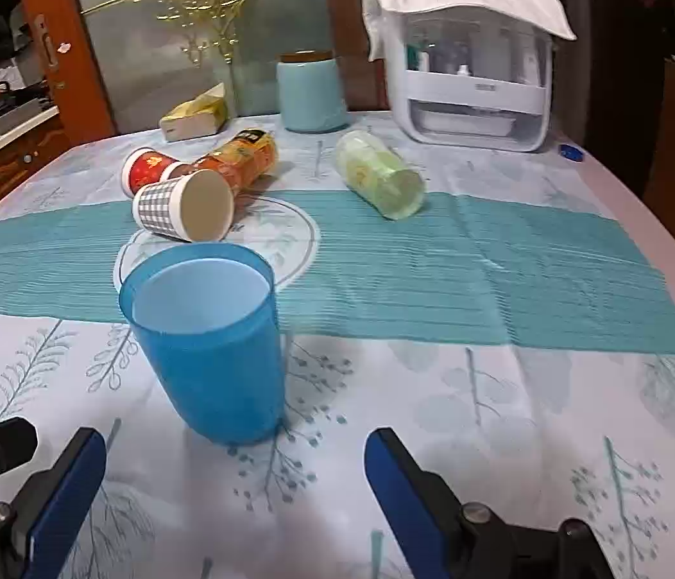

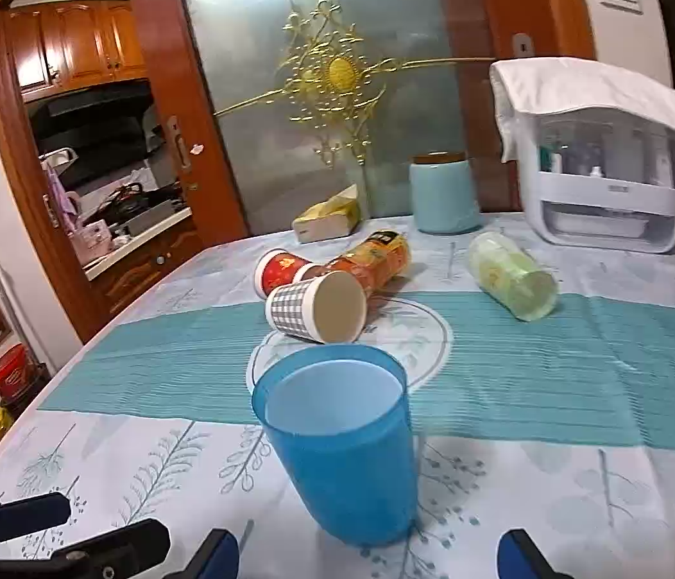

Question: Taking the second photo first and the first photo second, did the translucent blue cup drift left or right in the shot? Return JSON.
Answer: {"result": "left"}

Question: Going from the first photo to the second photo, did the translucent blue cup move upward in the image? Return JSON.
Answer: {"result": "no"}

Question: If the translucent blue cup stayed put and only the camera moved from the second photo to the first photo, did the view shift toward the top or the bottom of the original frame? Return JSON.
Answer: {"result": "the bottom"}

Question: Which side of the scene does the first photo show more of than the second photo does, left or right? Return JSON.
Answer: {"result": "right"}

